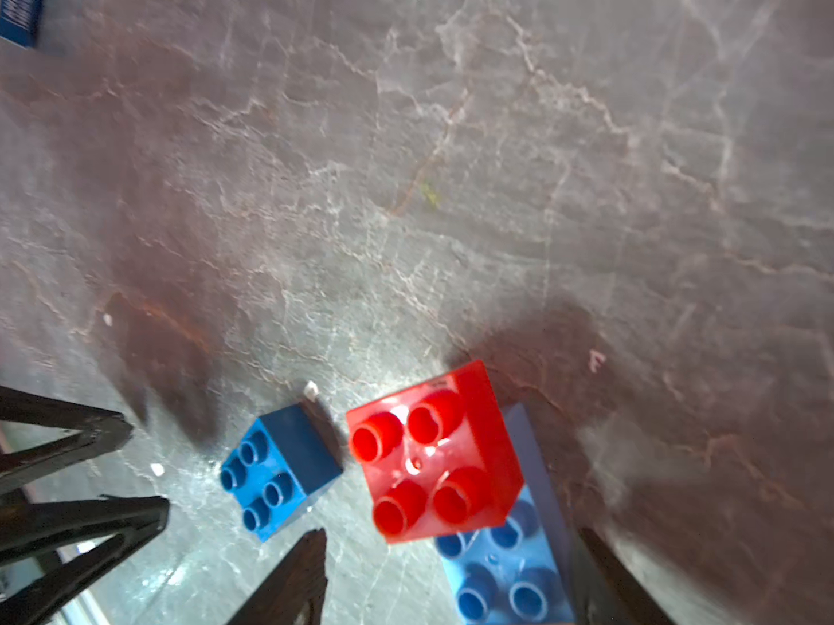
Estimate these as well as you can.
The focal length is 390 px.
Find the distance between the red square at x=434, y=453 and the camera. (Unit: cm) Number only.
9.2

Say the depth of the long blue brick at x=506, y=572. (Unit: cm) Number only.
10.2

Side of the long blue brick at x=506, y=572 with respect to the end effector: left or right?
right

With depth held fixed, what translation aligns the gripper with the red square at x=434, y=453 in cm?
left: 0.3; up: 2.4

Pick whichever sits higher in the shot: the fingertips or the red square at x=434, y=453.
the red square at x=434, y=453

